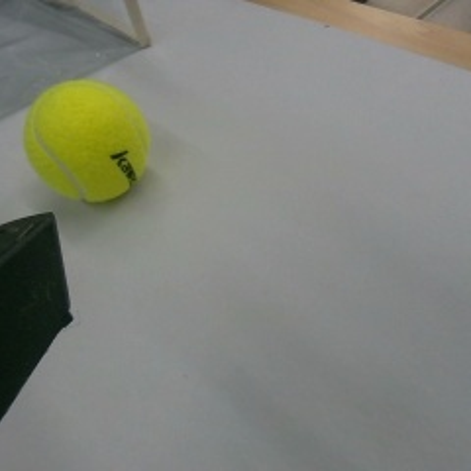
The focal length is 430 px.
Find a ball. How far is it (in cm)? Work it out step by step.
Pixel: (87, 140)
Opposite edges: (24, 141), (150, 141)
Span in pixels = 150 - 24 = 126 px
Physical span ≈ 6.4 cm
Distance = focal length · physical span / span in pixels = 430 · 6.4 / 126 = 21.8 cm
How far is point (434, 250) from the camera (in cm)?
22.5
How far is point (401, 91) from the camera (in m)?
0.319
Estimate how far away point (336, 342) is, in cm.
19.6
